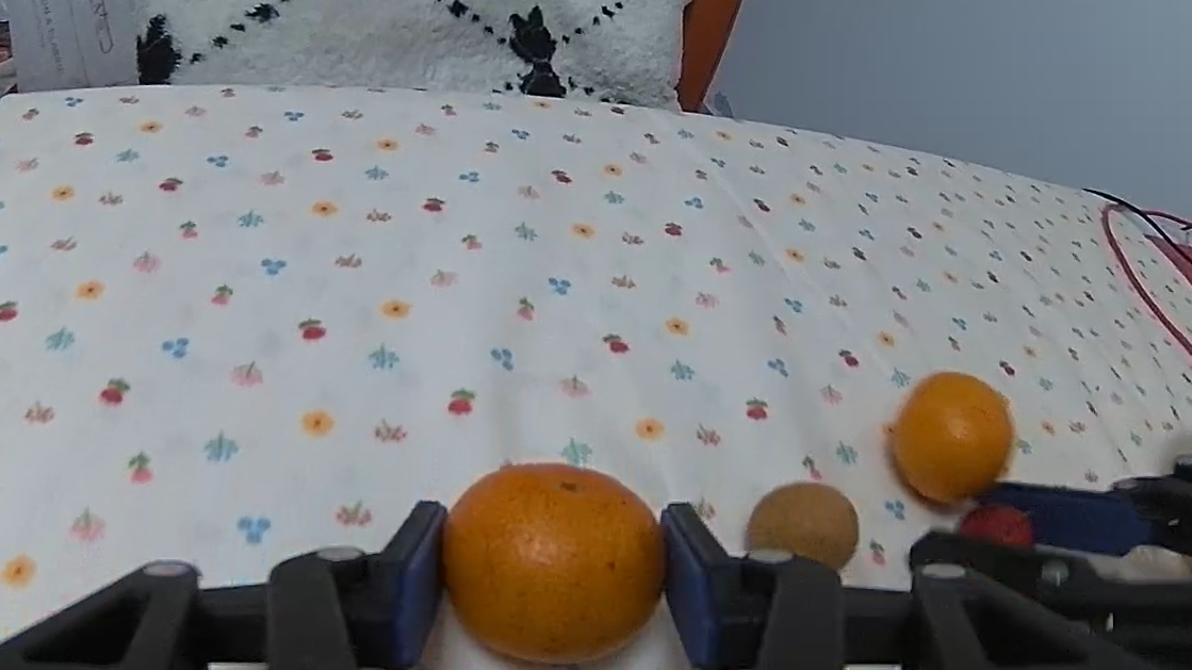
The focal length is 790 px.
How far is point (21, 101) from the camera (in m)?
0.244
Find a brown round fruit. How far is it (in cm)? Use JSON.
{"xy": [801, 518], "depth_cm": 18.0}
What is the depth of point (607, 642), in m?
0.135
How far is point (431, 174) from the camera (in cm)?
27.6
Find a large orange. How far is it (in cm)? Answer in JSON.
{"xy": [553, 556], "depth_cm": 13.1}
